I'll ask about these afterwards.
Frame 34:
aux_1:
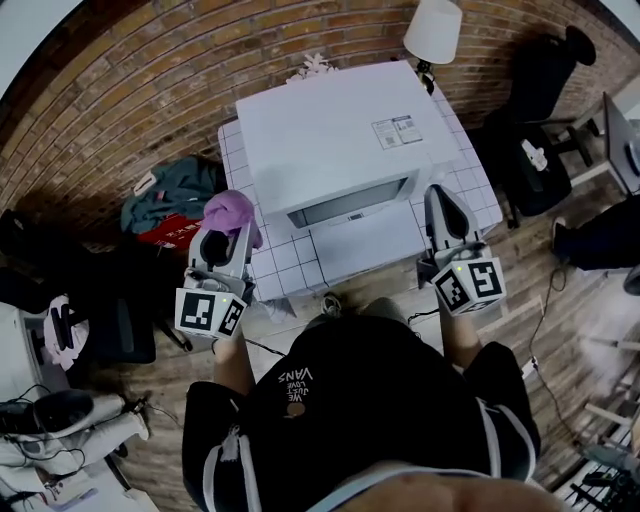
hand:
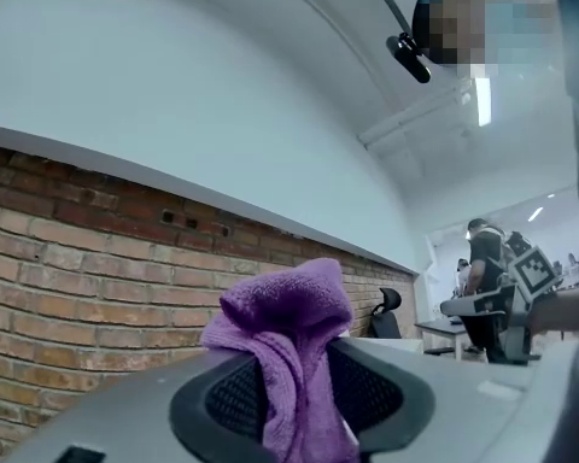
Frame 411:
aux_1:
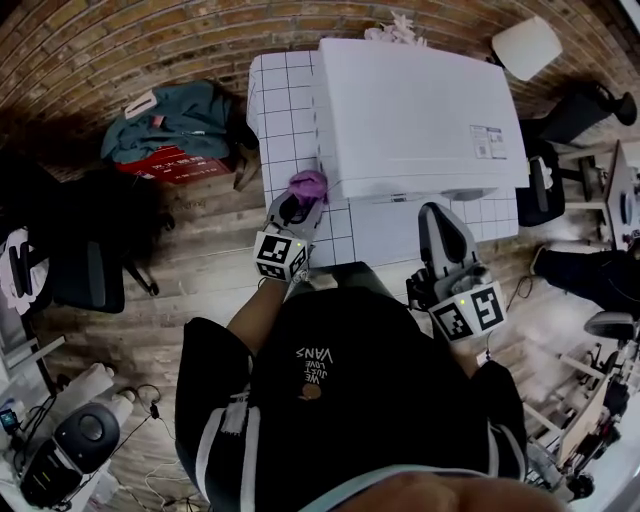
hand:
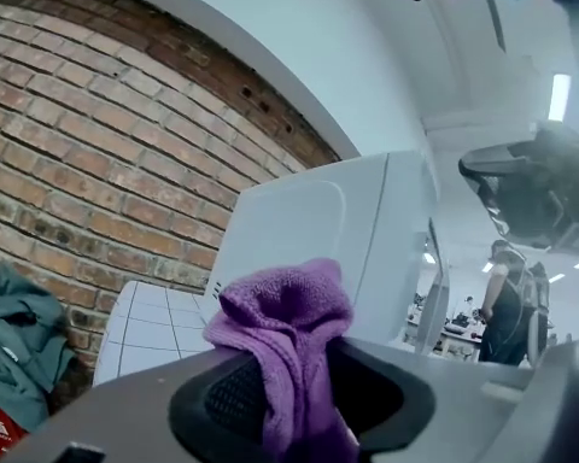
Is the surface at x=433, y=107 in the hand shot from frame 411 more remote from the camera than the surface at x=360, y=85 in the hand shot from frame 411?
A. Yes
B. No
A
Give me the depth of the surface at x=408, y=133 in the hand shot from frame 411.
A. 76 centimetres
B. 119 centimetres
B
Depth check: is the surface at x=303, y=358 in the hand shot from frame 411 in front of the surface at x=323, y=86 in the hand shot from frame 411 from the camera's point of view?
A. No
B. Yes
B
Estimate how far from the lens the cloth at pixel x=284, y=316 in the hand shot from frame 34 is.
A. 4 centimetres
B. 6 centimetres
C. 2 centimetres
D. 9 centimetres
D
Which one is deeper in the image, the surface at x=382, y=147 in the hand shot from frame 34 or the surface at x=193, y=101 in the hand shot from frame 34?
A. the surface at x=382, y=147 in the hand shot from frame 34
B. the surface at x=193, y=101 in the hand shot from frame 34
A
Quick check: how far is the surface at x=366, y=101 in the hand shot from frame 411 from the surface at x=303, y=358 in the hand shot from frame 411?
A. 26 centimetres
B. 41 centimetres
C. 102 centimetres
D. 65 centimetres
C
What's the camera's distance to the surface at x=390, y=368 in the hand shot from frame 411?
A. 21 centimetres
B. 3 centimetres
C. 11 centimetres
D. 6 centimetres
D
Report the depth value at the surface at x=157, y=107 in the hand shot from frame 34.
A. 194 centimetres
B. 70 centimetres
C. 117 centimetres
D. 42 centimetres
D
